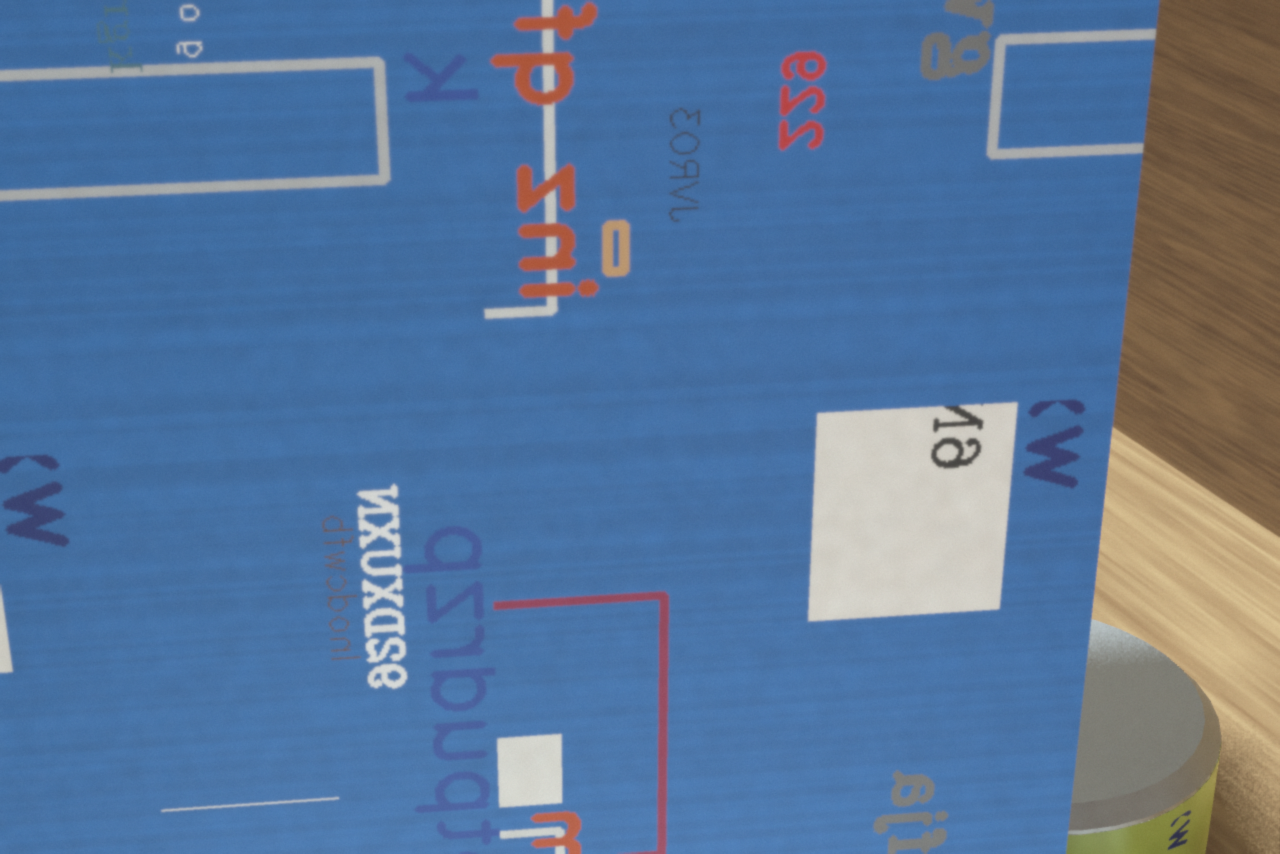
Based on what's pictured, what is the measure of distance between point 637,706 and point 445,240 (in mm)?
90

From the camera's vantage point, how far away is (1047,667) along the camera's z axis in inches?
15.54

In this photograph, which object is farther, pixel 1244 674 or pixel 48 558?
pixel 1244 674

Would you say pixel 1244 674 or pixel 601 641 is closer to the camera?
pixel 601 641

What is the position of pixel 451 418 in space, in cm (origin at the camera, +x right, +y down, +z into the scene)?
(-2.9, -0.1, 35.9)

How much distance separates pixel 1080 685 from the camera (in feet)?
1.30

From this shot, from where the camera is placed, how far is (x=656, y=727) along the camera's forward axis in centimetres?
39.1

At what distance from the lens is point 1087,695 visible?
1.703 ft

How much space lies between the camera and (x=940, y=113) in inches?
13.62

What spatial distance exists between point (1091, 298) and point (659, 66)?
0.259 feet

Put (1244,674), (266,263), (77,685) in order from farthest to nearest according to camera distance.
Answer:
1. (1244,674)
2. (77,685)
3. (266,263)

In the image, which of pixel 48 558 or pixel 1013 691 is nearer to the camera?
pixel 48 558

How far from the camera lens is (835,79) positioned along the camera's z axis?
341 millimetres

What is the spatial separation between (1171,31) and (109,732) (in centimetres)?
298.2

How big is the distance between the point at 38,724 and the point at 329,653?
48 millimetres

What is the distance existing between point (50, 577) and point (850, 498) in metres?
0.13

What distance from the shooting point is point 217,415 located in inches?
13.94

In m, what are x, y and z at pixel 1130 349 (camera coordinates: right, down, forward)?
(0.482, -0.076, 2.301)

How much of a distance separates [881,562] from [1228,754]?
21.3 cm

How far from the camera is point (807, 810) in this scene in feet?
1.32

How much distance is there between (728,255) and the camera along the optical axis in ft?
1.16

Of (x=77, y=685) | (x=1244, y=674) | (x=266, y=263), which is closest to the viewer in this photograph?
(x=266, y=263)

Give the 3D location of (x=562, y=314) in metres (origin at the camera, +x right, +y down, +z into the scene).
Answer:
(-0.012, -0.017, 0.353)
